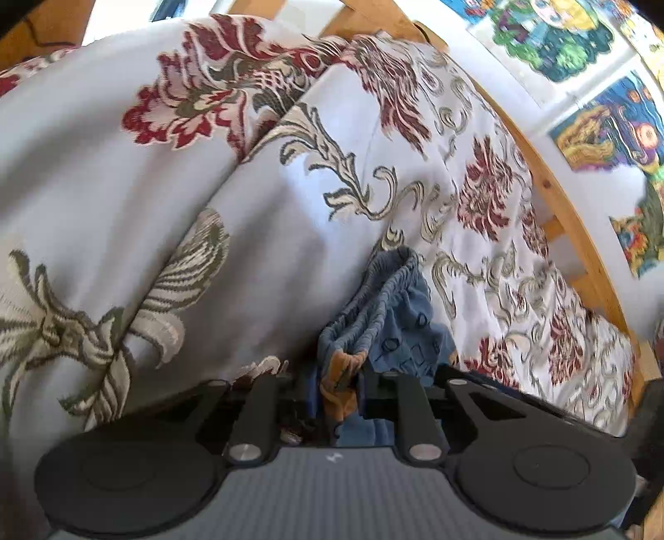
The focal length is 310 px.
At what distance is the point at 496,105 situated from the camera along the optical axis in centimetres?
54.5

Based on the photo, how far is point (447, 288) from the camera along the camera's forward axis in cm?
31.5

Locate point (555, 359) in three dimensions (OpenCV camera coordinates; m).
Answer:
(0.420, 0.139, 0.470)

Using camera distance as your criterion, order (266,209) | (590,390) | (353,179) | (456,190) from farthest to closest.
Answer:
(590,390), (456,190), (353,179), (266,209)

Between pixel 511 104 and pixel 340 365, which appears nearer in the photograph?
pixel 340 365

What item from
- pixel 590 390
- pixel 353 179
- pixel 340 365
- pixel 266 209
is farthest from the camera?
pixel 590 390

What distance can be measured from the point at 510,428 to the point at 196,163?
0.115m

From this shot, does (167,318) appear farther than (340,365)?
No

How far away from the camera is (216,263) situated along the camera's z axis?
87 mm

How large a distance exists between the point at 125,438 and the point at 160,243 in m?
0.052

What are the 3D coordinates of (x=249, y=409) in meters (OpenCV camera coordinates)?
(-0.022, 0.032, 0.074)

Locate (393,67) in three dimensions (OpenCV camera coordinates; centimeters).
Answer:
(5.6, -21.2, 24.1)

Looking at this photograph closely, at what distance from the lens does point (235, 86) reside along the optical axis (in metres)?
0.102

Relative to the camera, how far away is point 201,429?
6.5cm

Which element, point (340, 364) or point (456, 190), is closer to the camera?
point (340, 364)

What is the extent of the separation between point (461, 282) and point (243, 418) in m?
0.343

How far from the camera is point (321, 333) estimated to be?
0.142m

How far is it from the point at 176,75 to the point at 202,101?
0.017 m

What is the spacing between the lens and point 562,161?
581mm

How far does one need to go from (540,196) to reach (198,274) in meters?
0.781

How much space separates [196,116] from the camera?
3.42 inches

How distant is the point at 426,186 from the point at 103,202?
0.785 feet

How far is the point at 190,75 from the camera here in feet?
0.291
